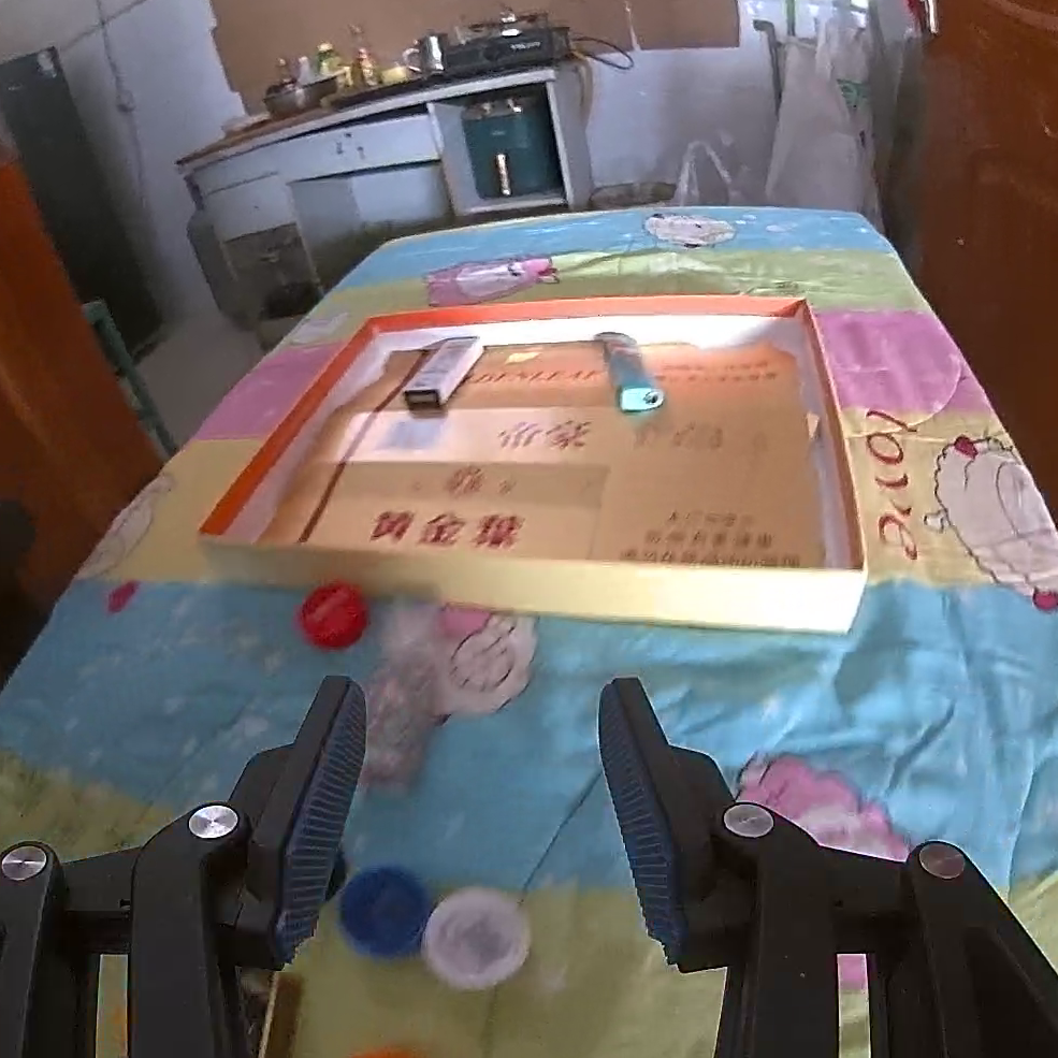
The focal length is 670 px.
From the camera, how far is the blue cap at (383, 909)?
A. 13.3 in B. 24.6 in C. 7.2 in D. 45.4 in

C.

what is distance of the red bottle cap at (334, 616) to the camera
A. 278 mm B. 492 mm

A.

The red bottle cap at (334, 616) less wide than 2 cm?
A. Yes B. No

B.

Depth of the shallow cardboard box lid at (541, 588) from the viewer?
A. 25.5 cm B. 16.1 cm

A.

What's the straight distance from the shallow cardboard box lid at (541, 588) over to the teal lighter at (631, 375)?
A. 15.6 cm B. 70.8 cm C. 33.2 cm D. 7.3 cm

A.

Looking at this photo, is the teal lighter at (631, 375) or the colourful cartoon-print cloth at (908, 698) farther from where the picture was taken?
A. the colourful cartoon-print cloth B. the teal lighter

B.

